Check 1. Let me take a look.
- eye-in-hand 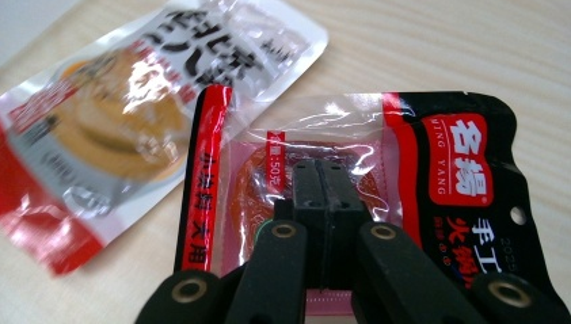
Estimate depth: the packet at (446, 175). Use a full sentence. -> The packet at (446, 175) lies at roughly 0.124 meters from the camera.
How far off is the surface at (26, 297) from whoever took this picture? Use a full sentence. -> The camera sees the surface at (26, 297) at a depth of 0.117 meters.
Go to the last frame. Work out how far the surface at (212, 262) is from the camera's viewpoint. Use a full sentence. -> Looking through the camera, the surface at (212, 262) is about 0.096 meters away.
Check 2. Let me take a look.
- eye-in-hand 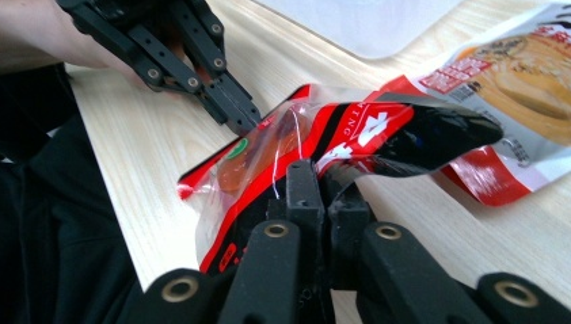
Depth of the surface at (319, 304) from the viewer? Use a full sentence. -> The image puts the surface at (319, 304) at a depth of 0.078 meters.
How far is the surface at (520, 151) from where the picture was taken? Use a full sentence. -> The distance from the camera to the surface at (520, 151) is 0.134 meters.
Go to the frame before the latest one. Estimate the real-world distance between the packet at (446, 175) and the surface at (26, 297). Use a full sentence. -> From the packet at (446, 175) to the surface at (26, 297) it is 0.178 meters.
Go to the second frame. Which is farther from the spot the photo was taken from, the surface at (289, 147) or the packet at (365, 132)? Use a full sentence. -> As for the surface at (289, 147) and the packet at (365, 132), the farther away is the surface at (289, 147).
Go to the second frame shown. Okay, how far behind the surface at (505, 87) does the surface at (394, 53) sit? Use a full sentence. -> The camera's distance to the surface at (394, 53) is greater than its distance to the surface at (505, 87) by 0.051 meters.
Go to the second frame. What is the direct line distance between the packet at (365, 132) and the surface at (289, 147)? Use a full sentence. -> The straight-line distance between the packet at (365, 132) and the surface at (289, 147) is 0.035 meters.
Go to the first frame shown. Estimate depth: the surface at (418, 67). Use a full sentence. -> The camera's distance to the surface at (418, 67) comes out to 0.161 meters.
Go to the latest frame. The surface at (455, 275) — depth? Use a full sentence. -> The surface at (455, 275) lies at roughly 0.127 meters from the camera.
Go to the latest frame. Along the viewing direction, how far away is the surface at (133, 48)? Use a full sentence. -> The camera is separated from the surface at (133, 48) by 0.165 meters.
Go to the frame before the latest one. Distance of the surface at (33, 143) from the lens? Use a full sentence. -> From the lens, the surface at (33, 143) is about 0.123 meters away.
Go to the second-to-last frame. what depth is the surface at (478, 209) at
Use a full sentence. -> The estimated depth of the surface at (478, 209) from the camera is 0.121 meters.
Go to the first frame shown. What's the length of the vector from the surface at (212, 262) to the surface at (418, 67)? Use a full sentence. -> A straight line from the surface at (212, 262) to the surface at (418, 67) would be 0.145 meters long.
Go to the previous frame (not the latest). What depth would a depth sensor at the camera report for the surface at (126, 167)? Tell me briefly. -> The camera depth at the surface at (126, 167) is 0.126 meters.
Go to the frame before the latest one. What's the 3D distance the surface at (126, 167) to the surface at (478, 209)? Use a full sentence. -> The straight-line distance between the surface at (126, 167) and the surface at (478, 209) is 0.148 meters.
